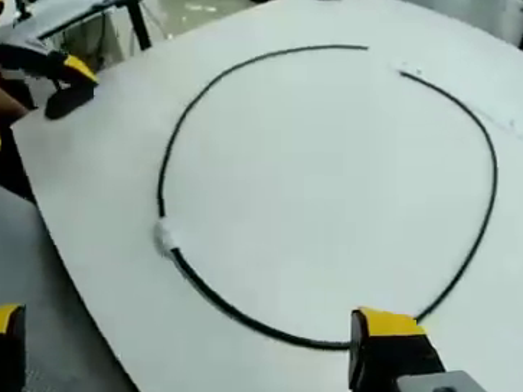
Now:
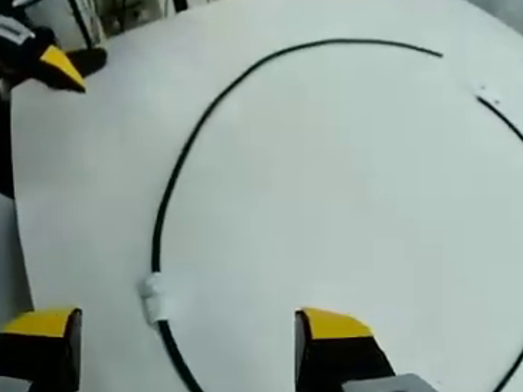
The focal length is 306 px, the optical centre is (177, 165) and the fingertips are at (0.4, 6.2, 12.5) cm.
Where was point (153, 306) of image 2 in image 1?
[166, 240]
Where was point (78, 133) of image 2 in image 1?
[80, 146]
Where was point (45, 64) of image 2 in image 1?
[68, 67]
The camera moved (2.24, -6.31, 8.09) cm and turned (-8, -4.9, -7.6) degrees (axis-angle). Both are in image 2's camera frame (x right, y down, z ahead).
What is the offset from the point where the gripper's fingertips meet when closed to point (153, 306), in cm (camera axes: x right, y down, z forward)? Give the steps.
Match in image 1: (166, 240)
Lens distortion: too large to triangulate
Depth by eye ≈ 19.7 cm
Right of the camera ≈ -1.6 cm
Down from the camera ≈ 9.9 cm
Offset = (right, down, depth) − fingertips = (-1.6, 9.9, 19.7) − (0.4, 6.2, 12.5) = (-2.0, 3.7, 7.2) cm
Would the fingertips close on that exact spot? no
